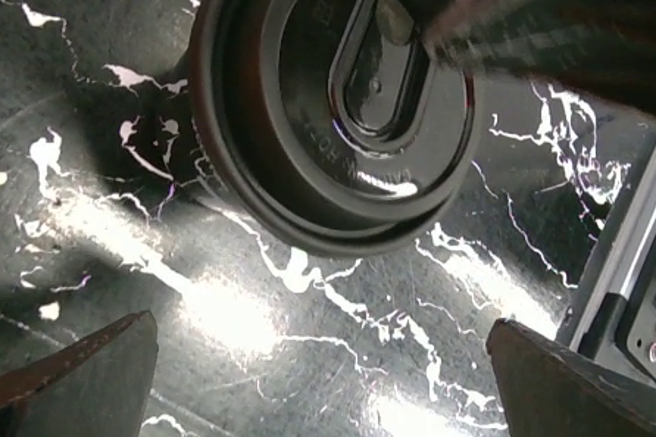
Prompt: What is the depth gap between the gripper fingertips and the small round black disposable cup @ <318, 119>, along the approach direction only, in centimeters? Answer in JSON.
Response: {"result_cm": 3.2}

